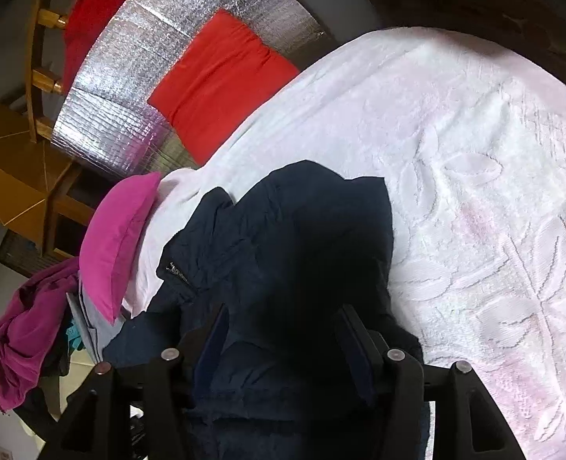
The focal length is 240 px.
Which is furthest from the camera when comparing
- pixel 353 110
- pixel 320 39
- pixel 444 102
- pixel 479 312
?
pixel 320 39

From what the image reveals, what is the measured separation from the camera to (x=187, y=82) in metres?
0.587

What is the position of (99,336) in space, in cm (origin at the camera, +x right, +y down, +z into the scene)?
(-59.7, 33.7, 55.9)

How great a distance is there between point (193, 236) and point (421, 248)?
286 mm

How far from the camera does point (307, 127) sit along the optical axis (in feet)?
1.116

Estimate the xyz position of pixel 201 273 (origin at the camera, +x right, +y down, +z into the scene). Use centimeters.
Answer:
(-11.0, 5.8, 31.0)

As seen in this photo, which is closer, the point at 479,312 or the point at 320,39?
the point at 479,312

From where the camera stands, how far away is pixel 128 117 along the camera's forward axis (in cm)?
68.3

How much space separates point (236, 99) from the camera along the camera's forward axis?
0.553 meters

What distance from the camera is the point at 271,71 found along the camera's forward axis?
0.522 m

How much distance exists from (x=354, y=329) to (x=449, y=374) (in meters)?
0.044

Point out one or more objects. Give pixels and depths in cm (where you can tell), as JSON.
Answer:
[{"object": "white bedspread", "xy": [492, 172]}, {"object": "jacket", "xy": [284, 242], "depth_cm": 21.3}, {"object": "silver foil mat", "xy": [119, 124], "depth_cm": 68.5}, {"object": "magenta pillow", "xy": [119, 242], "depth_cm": 46.7}, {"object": "red cushion", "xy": [221, 81], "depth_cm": 55.4}]

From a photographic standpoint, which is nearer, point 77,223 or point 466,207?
point 466,207

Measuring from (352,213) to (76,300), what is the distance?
90.3cm

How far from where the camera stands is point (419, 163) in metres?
0.195

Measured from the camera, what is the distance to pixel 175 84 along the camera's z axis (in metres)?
0.602

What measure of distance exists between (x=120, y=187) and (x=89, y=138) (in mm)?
424

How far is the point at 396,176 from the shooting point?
208mm
